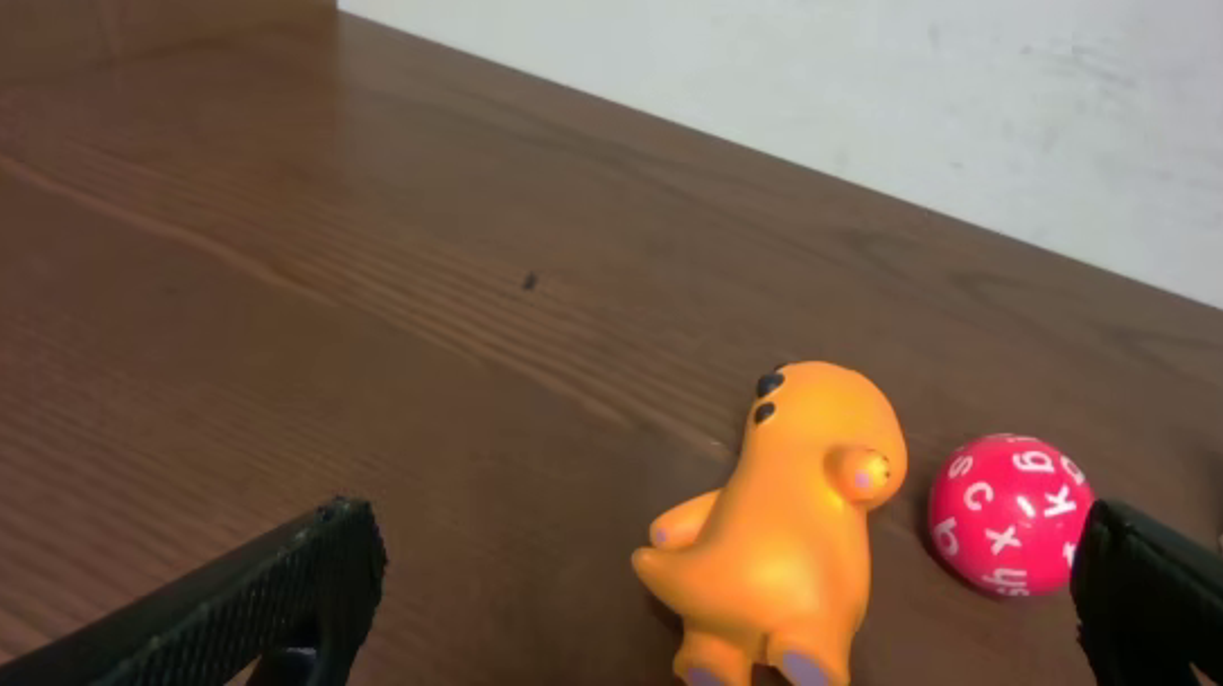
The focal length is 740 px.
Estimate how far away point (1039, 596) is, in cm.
30.8
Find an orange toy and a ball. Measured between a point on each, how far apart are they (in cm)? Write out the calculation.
Orange toy: at (759, 560), depth ≈ 22.1 cm
Ball: at (1014, 497), depth ≈ 28.2 cm
Offset in the image plane ≈ 10.2 cm
Depth offset = 28.2 − 22.1 = 6.1 cm
Total distance = √(offset in the image plane² + depth offset²) = √(10.2² + 6.1²) = 11.9 cm
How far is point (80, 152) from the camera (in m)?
0.419
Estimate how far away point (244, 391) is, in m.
0.305
